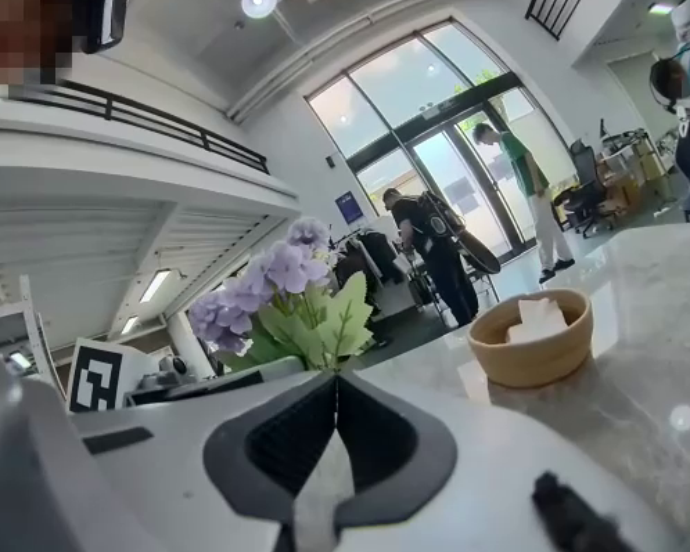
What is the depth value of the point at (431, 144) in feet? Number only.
10.1
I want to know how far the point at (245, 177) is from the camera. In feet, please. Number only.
7.8
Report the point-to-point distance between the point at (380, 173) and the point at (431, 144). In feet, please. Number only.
3.4
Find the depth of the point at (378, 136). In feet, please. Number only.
10.6
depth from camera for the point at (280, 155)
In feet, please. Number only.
11.4
